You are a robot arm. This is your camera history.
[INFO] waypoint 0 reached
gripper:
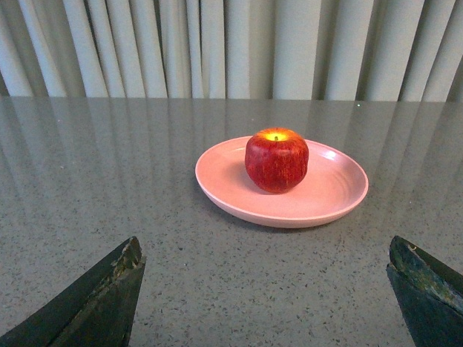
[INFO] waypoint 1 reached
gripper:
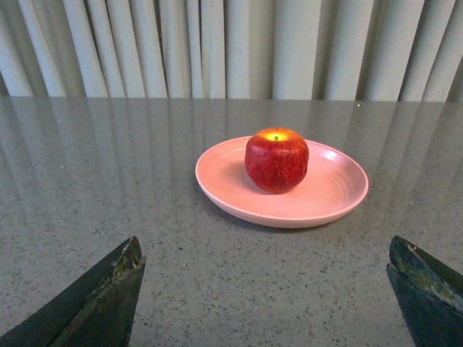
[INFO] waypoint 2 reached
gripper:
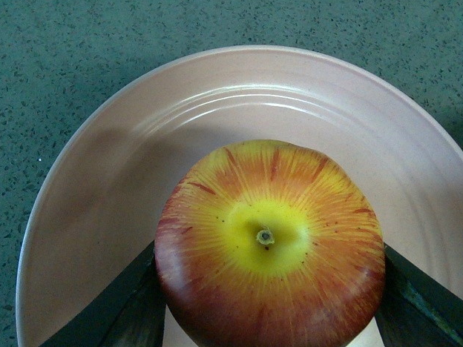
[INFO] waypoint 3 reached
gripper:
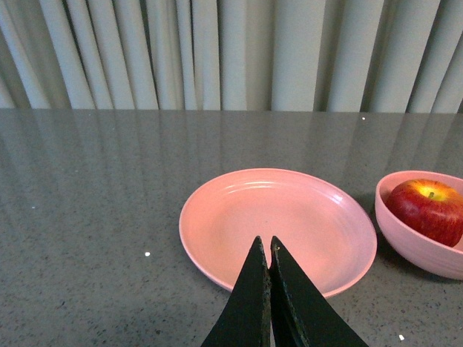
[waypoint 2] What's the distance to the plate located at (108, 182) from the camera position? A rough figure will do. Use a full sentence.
The distance between the lens and the plate located at (108, 182) is 137 mm.
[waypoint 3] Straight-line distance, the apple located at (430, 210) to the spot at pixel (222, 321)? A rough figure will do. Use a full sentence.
The apple located at (430, 210) and the spot at pixel (222, 321) sit about 271 mm from each other.
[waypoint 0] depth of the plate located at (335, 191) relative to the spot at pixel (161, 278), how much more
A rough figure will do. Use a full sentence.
Measured from the camera, the plate located at (335, 191) sits behind the spot at pixel (161, 278) by 107 mm.
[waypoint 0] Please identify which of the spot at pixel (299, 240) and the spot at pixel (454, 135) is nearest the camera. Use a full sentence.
Between the spot at pixel (299, 240) and the spot at pixel (454, 135), the one more in the foreground is the spot at pixel (299, 240).
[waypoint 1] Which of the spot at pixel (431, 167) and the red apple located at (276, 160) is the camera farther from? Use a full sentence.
Measured from the camera, the farther of the spot at pixel (431, 167) and the red apple located at (276, 160) is the spot at pixel (431, 167).
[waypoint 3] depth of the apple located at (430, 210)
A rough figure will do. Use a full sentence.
Relative to the camera, the apple located at (430, 210) sits at a depth of 264 mm.
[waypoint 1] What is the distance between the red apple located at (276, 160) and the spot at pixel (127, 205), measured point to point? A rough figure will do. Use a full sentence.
distance from the red apple located at (276, 160) to the spot at pixel (127, 205) is roughly 169 mm
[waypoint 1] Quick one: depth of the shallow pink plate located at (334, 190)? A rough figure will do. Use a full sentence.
The camera sees the shallow pink plate located at (334, 190) at a depth of 344 mm.
